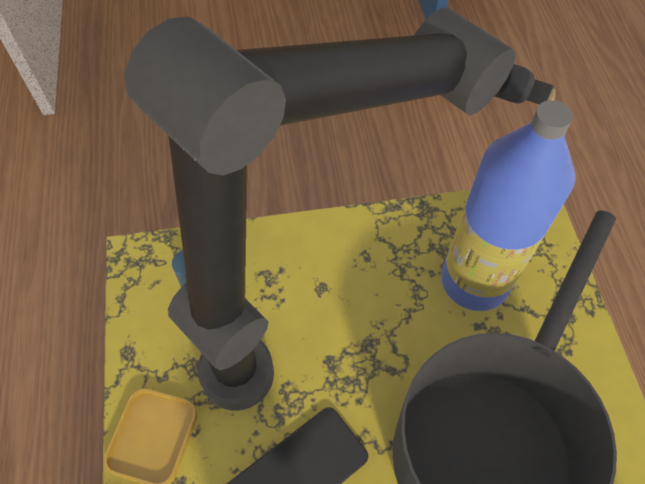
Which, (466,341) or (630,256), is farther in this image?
(630,256)

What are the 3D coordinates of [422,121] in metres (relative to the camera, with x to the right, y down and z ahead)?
(0.296, -0.355, 1.865)

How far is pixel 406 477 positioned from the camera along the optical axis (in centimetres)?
60.9

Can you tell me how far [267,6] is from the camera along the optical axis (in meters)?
2.111

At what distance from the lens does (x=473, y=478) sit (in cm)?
67.9

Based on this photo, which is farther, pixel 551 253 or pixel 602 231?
pixel 551 253

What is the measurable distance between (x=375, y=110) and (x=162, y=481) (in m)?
1.410

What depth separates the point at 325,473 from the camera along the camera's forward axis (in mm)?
678

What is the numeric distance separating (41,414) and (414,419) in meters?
1.048

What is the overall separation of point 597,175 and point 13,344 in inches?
62.57

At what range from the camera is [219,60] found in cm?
34.5

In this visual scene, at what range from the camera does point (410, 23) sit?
2072mm

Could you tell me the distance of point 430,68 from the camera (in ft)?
1.583

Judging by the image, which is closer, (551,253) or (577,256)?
(577,256)

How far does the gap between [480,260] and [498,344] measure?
3.57 inches

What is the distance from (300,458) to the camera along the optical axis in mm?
685

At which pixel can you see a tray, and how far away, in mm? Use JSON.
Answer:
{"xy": [151, 437], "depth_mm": 701}

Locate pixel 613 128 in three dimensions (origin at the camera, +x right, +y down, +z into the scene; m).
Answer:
(0.853, -0.332, 1.854)
